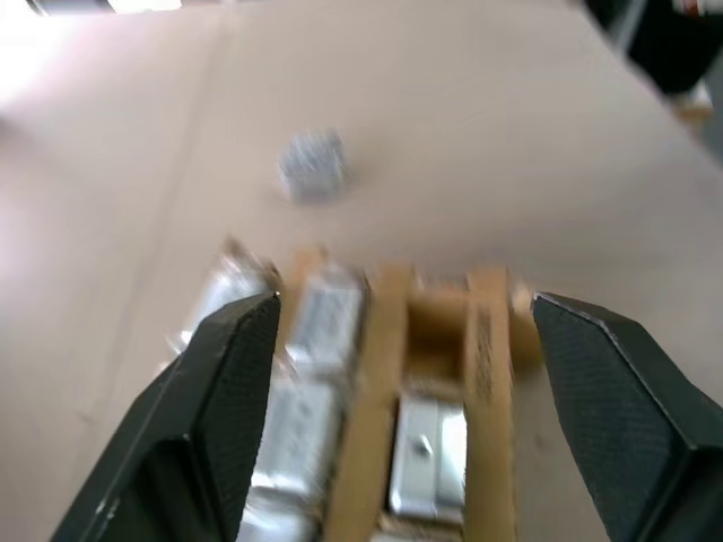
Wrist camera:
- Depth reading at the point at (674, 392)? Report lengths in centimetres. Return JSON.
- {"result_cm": 6.3}
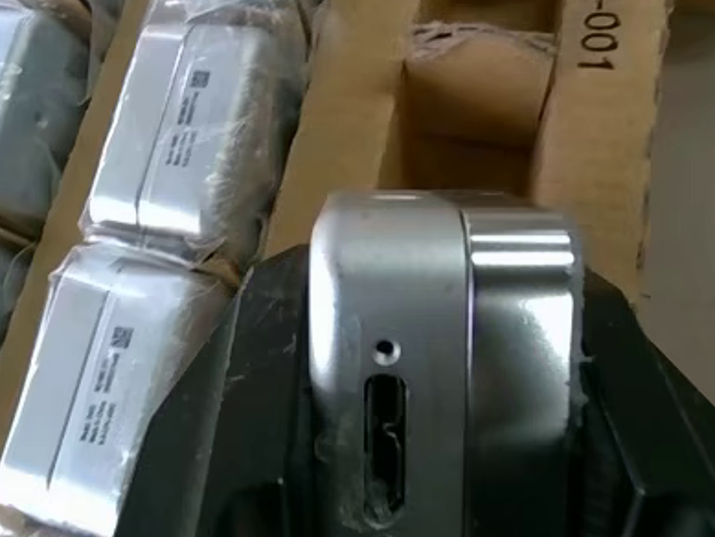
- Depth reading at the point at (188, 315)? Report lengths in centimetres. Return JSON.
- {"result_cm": 11.0}
